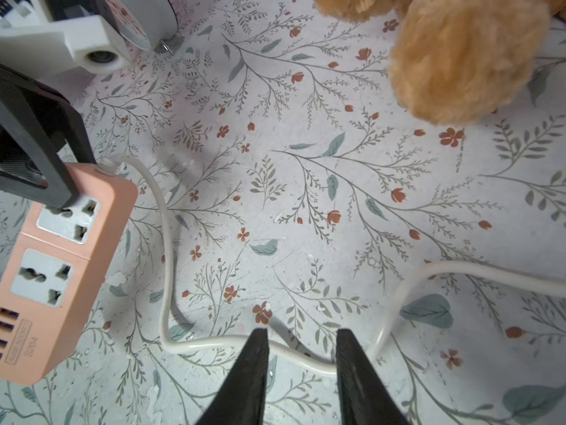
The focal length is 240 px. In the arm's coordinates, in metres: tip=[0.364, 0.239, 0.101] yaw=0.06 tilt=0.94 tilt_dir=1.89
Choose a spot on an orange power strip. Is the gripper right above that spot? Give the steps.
Orange power strip: at (49, 273)
Where the gripper would land: (343, 335)
Error right in the picture ≈ -0.191 m
Error up in the picture ≈ 0.037 m
Picture right, in the arm's axes = (cos(yaw), sin(yaw)) = (cos(0.06), sin(0.06)) = (0.998, 0.060)
Picture up, in the arm's axes = (-sin(yaw), cos(yaw)) = (-0.060, 0.998)
Move = error right × picture right + error up × picture up = -0.191 × (0.998, 0.060) + 0.037 × (-0.060, 0.998) = (-0.193, 0.025) m
Goal = tip + move = (0.364, 0.239) + (-0.193, 0.025) = (0.171, 0.264) m
Distance to move = √((-0.193)² + 0.025²) = 0.195 m
Lined up (within 0.02 m)? 0.195 ≥ 0.02, so no
